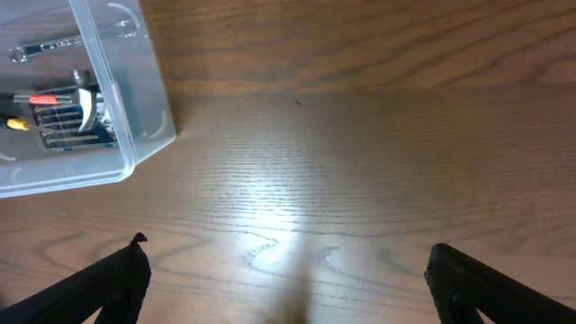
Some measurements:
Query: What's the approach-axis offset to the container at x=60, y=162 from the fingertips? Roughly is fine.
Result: The container at x=60, y=162: 0.25 m.
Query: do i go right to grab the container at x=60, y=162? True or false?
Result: False
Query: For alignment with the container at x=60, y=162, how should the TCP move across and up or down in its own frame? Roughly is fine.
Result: Move the gripper 0.28 m to the left and 0.08 m down.
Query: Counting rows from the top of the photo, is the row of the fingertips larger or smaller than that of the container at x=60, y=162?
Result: The row number is larger for the fingertips.
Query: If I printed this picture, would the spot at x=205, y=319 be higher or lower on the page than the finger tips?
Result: In the picture, the spot at x=205, y=319 appears lower than the finger tips.
